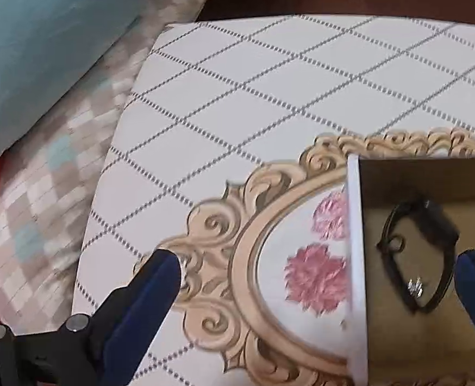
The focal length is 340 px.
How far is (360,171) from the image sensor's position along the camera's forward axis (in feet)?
0.582

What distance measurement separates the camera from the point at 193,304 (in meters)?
0.230

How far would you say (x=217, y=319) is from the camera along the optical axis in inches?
8.74

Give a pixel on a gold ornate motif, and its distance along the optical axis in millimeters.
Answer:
(242, 263), 234 millimeters

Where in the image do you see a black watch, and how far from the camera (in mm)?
[414, 249], 204 mm

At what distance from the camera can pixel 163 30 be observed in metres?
0.367

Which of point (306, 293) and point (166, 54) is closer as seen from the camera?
point (306, 293)

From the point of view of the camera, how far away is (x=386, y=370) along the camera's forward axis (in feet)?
0.591

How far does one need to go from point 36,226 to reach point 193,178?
0.157 meters

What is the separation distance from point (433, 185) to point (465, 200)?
4.4 cm

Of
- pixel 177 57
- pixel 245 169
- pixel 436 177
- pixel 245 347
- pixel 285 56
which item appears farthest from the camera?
pixel 177 57

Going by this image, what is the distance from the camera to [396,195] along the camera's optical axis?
7.87 inches

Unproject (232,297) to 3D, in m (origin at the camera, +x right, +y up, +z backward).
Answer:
(-0.006, -0.073, -0.226)

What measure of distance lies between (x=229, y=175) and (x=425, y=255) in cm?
15.8

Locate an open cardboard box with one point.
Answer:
(356,252)

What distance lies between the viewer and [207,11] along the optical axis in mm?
1055

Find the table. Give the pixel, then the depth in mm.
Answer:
(286, 89), 285 mm

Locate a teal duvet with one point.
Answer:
(31, 3)

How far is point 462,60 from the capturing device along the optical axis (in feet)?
0.837

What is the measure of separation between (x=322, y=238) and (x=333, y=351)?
80 mm

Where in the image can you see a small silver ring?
(415, 286)

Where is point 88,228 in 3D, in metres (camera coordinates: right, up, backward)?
(-0.133, -0.034, -0.274)
